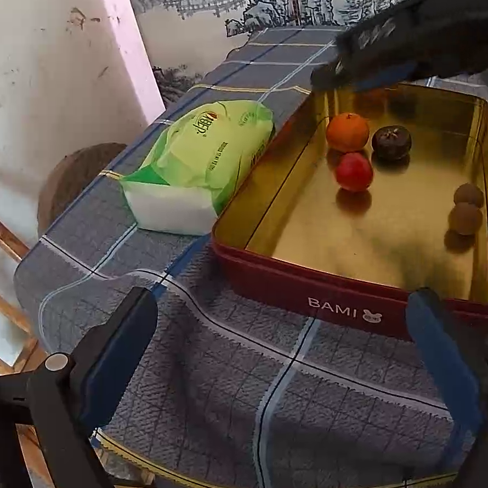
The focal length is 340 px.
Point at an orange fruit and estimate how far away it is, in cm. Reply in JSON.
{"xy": [346, 130], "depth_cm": 29.7}
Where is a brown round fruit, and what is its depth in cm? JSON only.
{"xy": [468, 192], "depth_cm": 23.1}
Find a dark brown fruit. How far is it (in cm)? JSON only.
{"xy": [392, 143], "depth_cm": 29.2}
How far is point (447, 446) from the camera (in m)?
0.124
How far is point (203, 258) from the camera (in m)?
0.211
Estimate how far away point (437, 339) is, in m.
0.081
